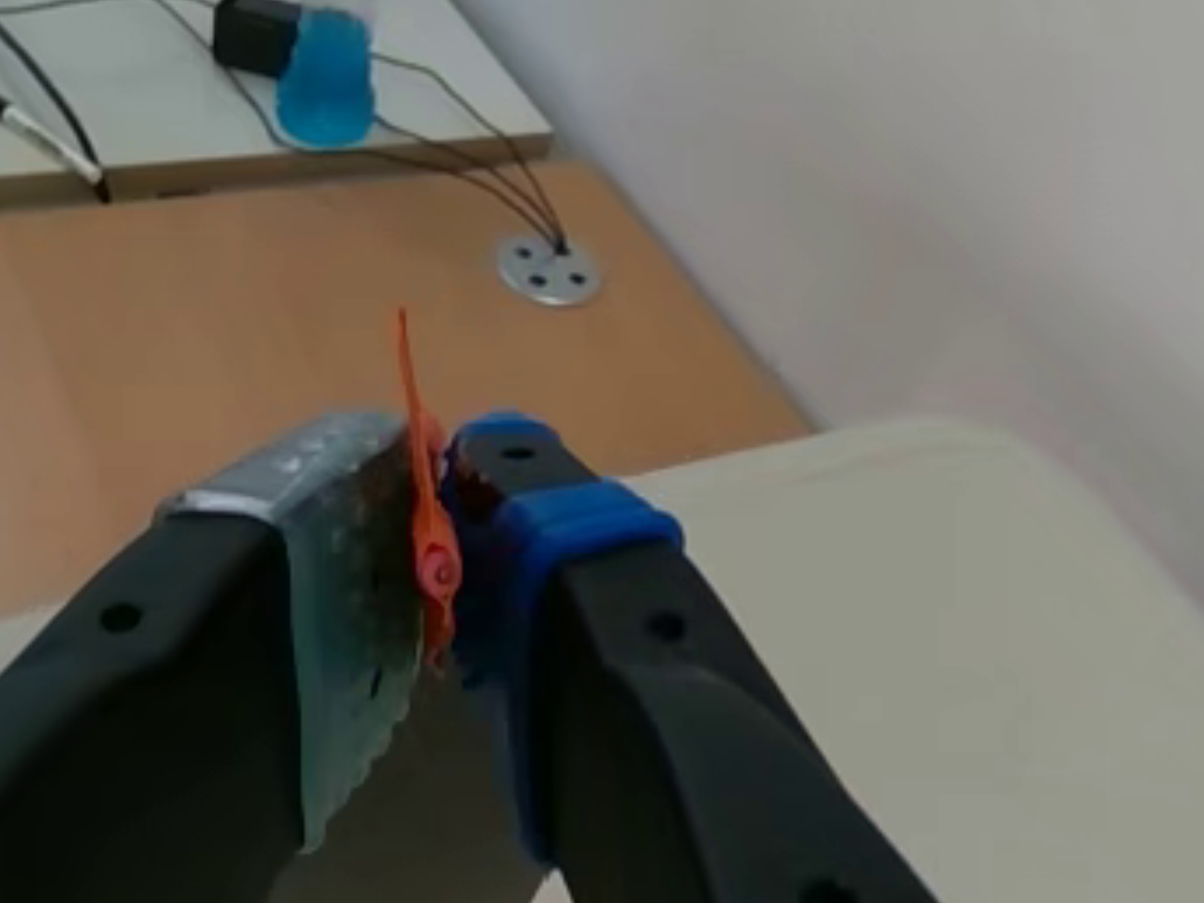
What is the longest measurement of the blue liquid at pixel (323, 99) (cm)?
9.0 cm.
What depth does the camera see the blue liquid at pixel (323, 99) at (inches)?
37.6 in.
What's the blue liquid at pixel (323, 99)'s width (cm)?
6.1 cm.
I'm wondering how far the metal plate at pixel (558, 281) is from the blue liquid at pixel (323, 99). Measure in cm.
20.7 cm.
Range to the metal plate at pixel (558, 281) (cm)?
94.8 cm.
